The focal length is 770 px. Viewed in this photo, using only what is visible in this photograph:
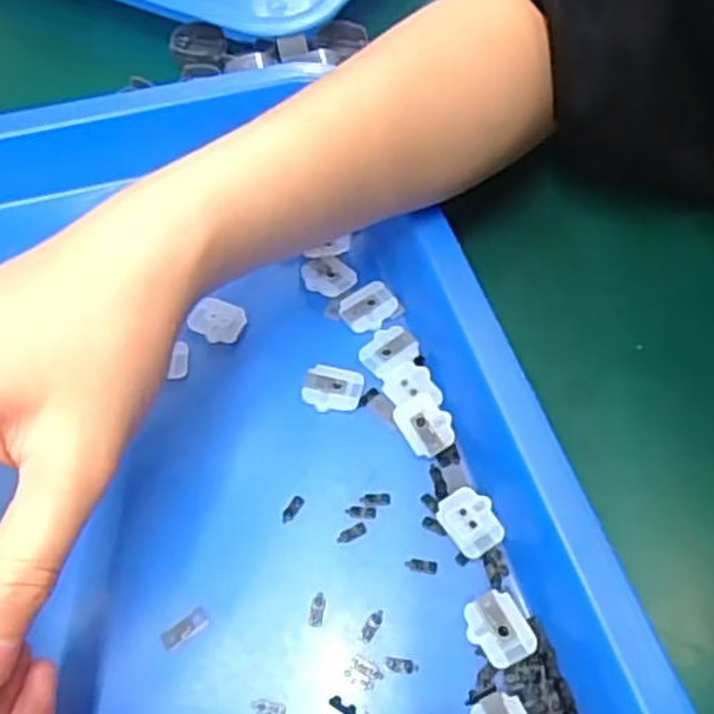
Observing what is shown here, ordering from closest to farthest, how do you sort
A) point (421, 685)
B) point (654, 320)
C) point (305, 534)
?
point (421, 685)
point (305, 534)
point (654, 320)

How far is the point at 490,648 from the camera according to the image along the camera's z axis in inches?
9.19

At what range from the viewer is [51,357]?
18.6 centimetres

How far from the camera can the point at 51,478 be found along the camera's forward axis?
18.6 centimetres

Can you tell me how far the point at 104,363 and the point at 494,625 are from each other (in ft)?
0.458

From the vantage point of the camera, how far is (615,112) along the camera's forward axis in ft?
0.903

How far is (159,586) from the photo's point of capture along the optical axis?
0.252 meters

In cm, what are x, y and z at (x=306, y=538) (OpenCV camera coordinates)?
(-1.7, 6.1, 25.9)

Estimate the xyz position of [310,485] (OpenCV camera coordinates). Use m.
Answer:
(-0.016, 0.045, 0.269)

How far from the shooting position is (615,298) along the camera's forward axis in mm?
307

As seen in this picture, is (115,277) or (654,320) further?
(654,320)

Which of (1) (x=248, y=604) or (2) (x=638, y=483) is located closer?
(1) (x=248, y=604)

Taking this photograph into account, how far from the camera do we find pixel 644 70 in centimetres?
25.7

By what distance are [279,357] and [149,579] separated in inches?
3.71

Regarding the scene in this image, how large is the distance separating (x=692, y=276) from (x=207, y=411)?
0.644ft

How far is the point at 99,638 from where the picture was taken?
0.245 meters

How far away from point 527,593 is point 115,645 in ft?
0.435

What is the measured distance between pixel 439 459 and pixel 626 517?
0.068 metres

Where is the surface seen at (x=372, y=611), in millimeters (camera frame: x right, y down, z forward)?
(5, 81, 246)

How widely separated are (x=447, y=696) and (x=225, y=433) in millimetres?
116

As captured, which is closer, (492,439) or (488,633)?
(488,633)

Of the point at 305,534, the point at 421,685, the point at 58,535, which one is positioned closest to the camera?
the point at 58,535

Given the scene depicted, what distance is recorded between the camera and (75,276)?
7.83 inches
